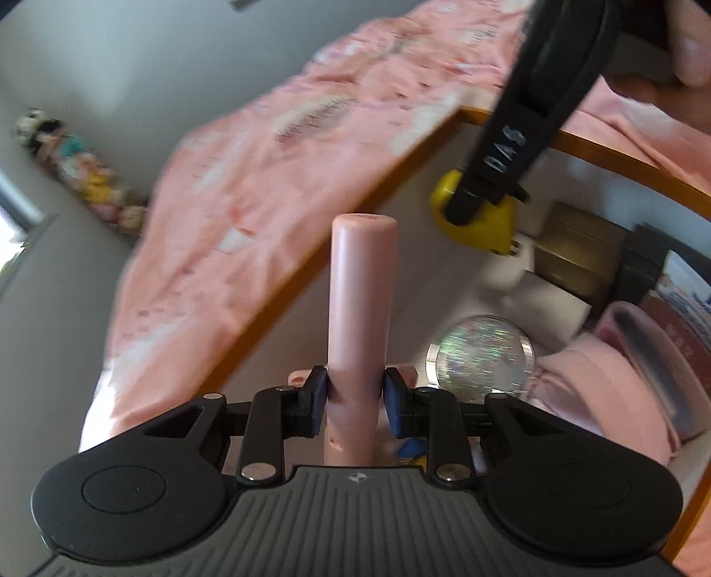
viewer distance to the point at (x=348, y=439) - 13.2 cm
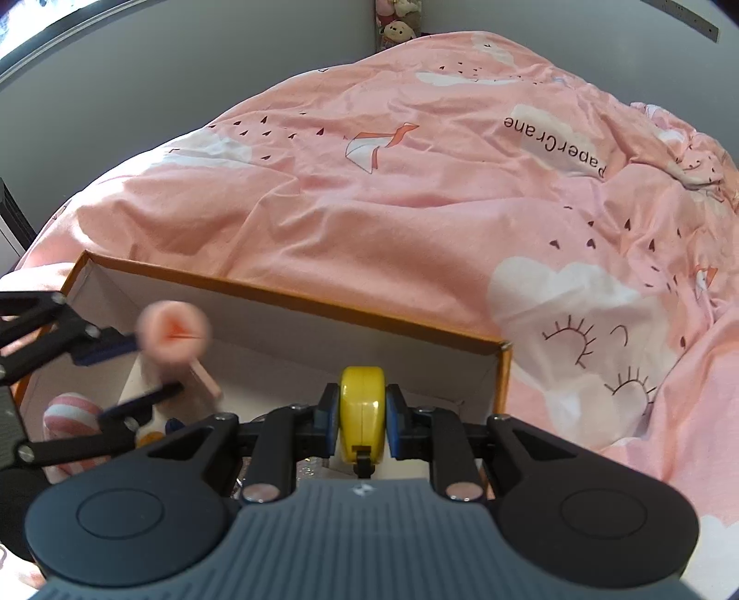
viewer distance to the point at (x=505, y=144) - 43.4 cm
